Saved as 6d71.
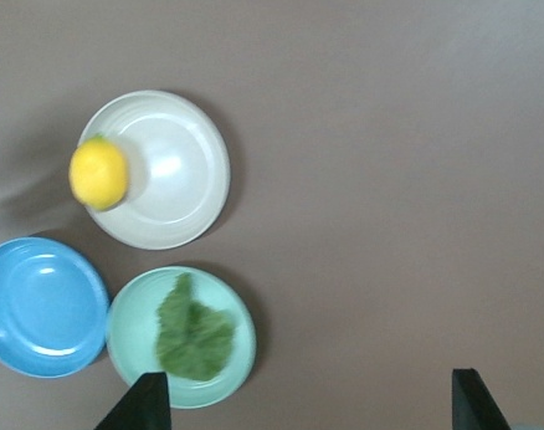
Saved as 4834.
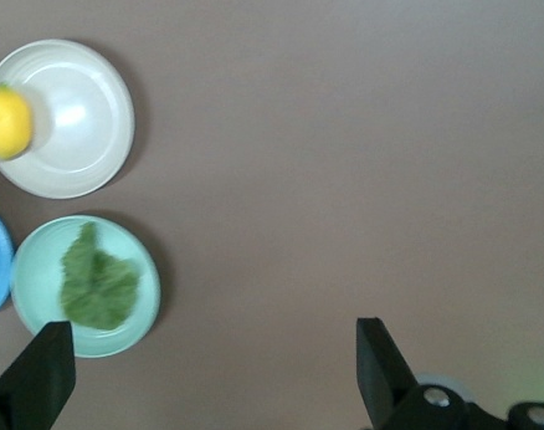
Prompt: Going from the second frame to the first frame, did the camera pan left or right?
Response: left

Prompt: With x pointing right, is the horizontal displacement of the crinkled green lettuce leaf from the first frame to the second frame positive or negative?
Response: negative

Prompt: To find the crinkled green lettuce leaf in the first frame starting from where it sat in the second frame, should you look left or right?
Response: right

